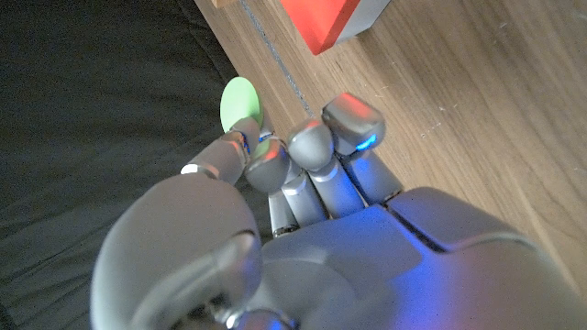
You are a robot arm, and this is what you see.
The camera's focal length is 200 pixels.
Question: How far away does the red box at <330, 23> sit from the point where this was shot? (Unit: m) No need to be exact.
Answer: It's 0.17 m away.

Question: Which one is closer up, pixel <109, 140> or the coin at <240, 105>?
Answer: The nearer one is the coin at <240, 105>.

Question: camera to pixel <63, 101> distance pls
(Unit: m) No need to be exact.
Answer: Around 0.59 m.

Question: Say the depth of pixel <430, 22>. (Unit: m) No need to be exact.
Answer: Pixel <430, 22> sits about 0.18 m away.

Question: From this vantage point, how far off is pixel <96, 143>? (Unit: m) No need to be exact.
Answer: It's about 0.60 m away.

